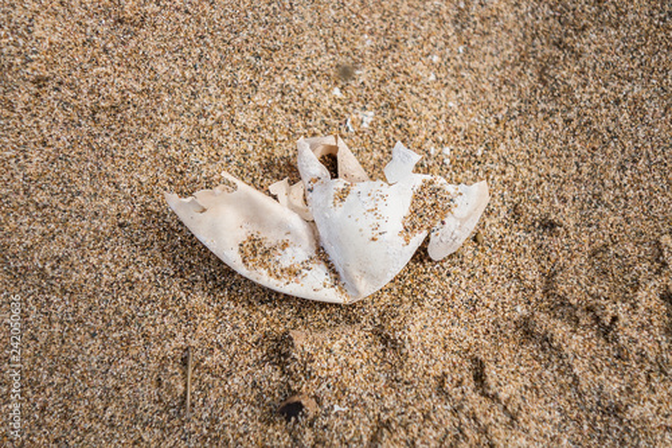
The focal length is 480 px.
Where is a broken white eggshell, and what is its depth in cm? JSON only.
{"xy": [332, 222], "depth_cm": 8.5}
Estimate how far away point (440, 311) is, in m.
0.096
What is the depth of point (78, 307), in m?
0.093
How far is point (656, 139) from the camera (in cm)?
10.3
